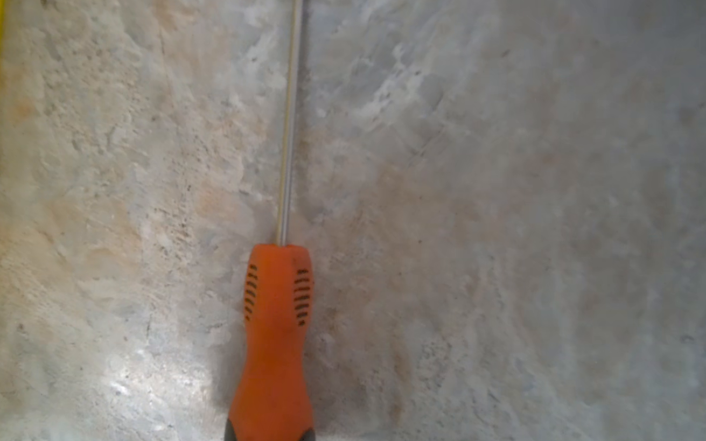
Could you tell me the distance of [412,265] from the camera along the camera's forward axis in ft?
0.36

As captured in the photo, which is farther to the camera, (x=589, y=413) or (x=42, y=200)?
(x=589, y=413)

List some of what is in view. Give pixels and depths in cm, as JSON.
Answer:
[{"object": "slim screwdriver", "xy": [274, 361], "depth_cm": 9.1}]

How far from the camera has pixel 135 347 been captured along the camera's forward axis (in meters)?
0.10

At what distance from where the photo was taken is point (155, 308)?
0.10 metres

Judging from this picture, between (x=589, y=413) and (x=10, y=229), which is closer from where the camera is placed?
(x=10, y=229)

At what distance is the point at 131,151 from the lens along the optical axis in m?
0.10

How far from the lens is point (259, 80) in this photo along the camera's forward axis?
0.10m

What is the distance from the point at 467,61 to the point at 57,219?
0.12 m

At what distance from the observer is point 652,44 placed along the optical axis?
0.11 meters

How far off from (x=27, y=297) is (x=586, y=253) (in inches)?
6.58

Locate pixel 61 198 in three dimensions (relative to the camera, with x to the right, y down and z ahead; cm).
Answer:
(-8.9, -0.7, 9.7)

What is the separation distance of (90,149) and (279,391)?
8.5 cm

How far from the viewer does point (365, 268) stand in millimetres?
107

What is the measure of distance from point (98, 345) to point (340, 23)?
11.5cm

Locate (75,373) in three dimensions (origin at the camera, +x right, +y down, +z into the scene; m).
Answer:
(-0.091, 0.047, 0.101)

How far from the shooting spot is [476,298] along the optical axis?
0.364 feet
